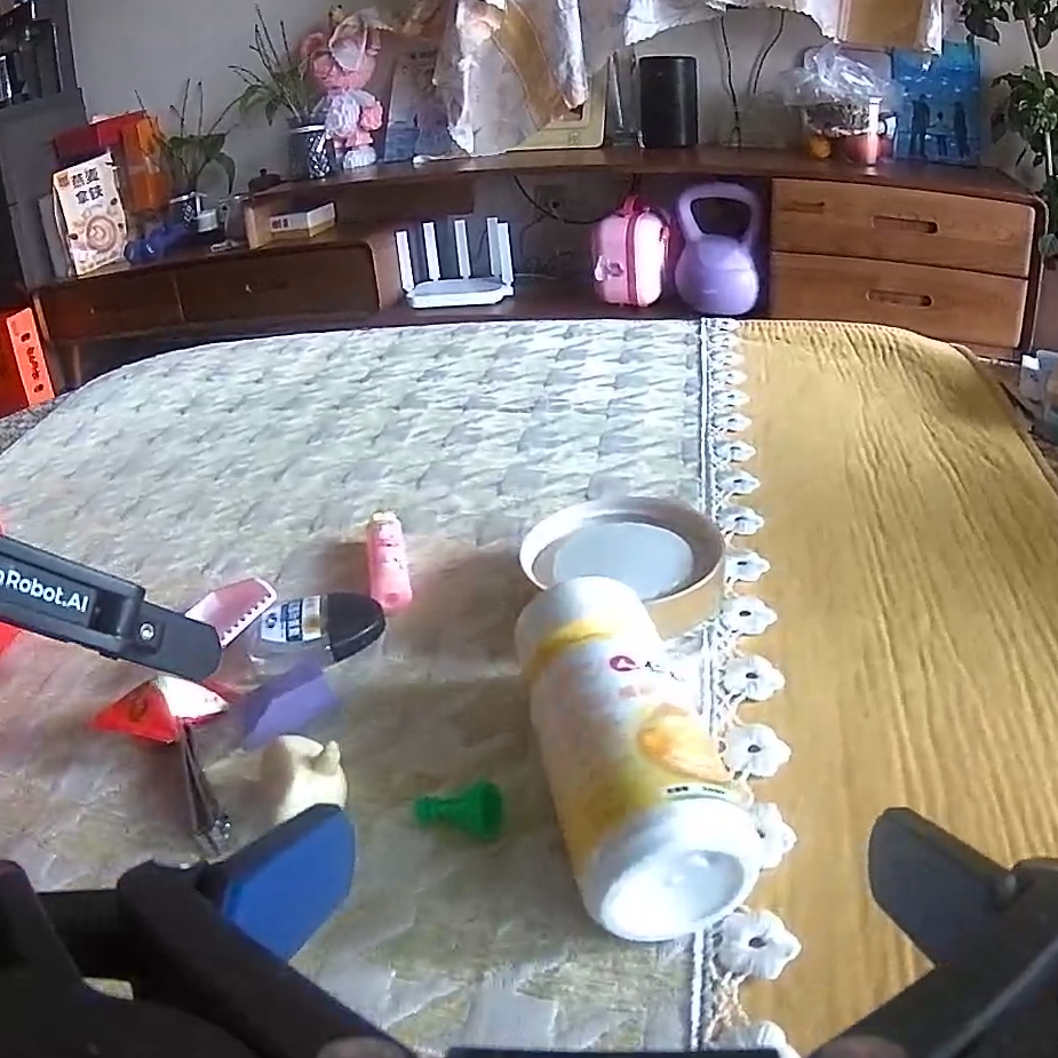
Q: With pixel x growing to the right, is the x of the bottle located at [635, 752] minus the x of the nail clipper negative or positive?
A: positive
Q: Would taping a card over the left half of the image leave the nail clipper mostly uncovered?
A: no
